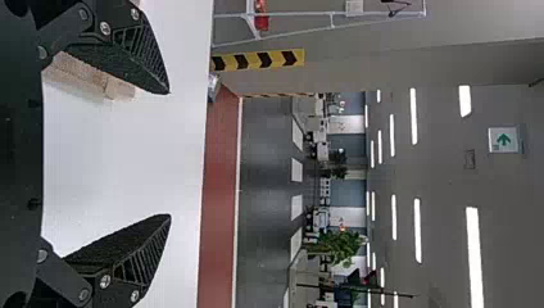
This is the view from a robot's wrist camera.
How far does the camera sit from point (x=155, y=19)? Give it in feet. -> The camera is separated from point (x=155, y=19) by 1.2 ft.
What's the length of the vector from point (x=289, y=240) to point (x=442, y=188)? Give it in feet. -> Straight-line distance, point (x=289, y=240) to point (x=442, y=188): 10.7 ft.
What's the range from the camera to point (x=217, y=82)? Give it in feet. -> The range from the camera to point (x=217, y=82) is 6.9 ft.
Using depth, how far is point (x=456, y=19) from point (x=155, y=19)? Give it in feet. -> Taking depth into account, point (x=456, y=19) and point (x=155, y=19) are 6.9 ft apart.
Compute the depth of point (x=289, y=240) in camera coordinates. Give it in feet. -> The distance between the lens and point (x=289, y=240) is 20.4 ft.
For the log: distance between point (x=444, y=238) and point (x=217, y=82)? Give it in feet. -> In the real scene, point (x=444, y=238) and point (x=217, y=82) are separated by 14.0 ft, point to point.
